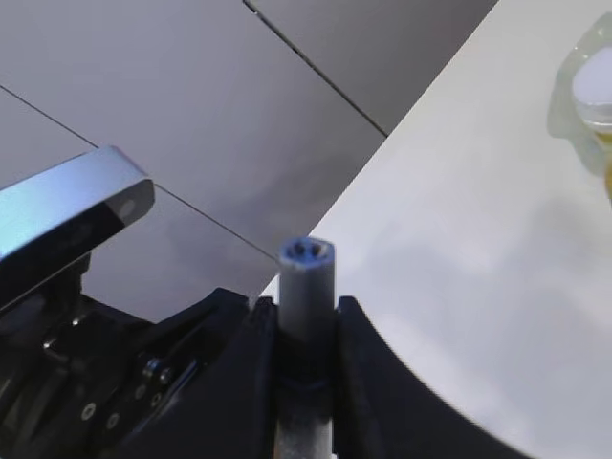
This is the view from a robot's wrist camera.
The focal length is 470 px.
Would you say the surface at 292,396 sits under 5.3 centimetres away from the camera?

no

what is distance of the surface at 569,341 to the camera
Measure in centimetres. Reply in plain English.

36.3 centimetres or so.

Which of the surface at 567,216 or the surface at 425,441 is the shorter distance from the camera? Reply in plain English.

Going with the surface at 425,441.

Report the depth value at the surface at 167,59. Measure in centimetres. Reply in plain English.

It's about 94.8 centimetres away.

How far is the surface at 277,207 from where the picture was taken? Measure in centimetres. Reply in plain English.

I'd say 118.4 centimetres.

